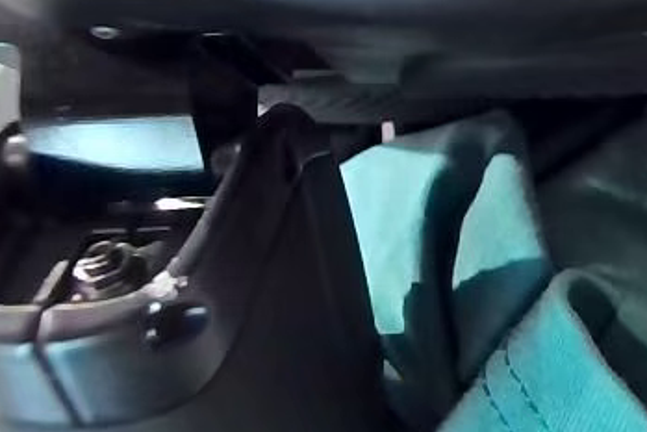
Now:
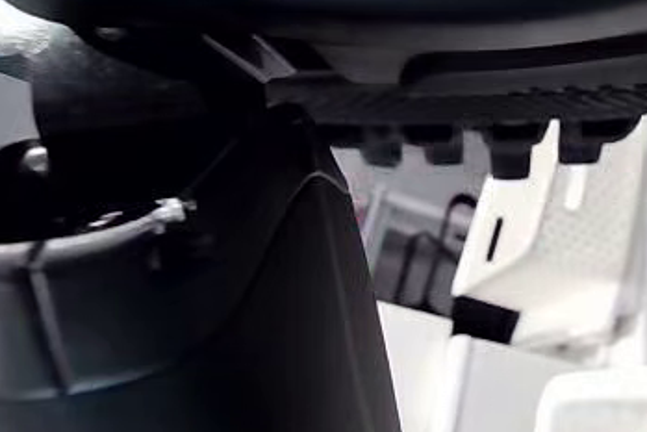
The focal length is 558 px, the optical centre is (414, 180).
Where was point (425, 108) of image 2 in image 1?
on the gripper
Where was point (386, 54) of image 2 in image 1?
on the gripper
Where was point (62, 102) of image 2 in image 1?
on the gripper
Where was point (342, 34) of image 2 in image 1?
on the gripper
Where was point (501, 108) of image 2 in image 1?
on the gripper
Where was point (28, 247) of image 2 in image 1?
on the gripper
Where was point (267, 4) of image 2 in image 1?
on the gripper
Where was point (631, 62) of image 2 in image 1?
on the gripper
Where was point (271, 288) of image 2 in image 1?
on the gripper
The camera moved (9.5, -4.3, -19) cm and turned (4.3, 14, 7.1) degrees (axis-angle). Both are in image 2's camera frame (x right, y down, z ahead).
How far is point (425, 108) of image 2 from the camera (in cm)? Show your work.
Same point in image 1: it moves with the camera, so can't triangulate
Estimated depth ≈ 8.2 cm
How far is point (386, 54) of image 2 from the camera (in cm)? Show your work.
Same point in image 1: it moves with the camera, so can't triangulate
Estimated depth ≈ 6.5 cm
